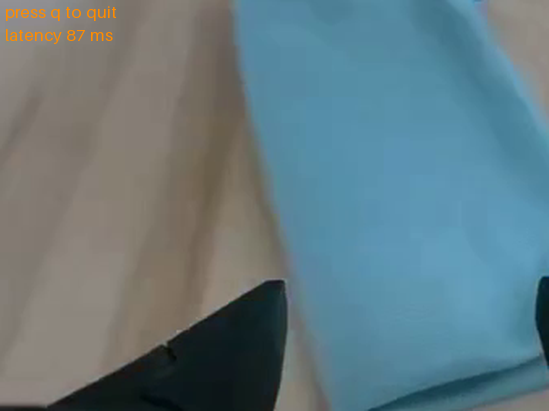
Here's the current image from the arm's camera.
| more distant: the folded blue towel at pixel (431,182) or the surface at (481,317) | The folded blue towel at pixel (431,182). |
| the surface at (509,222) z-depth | 6.5 inches. |
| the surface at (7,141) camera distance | 7.3 inches. |
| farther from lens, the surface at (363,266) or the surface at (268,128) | The surface at (268,128). |
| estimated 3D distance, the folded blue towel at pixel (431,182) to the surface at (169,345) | 4.8 inches. |
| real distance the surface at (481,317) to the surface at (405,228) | 1.4 inches. |
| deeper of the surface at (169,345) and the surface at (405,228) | The surface at (405,228). |
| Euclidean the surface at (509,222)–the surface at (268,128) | 3.5 inches. |
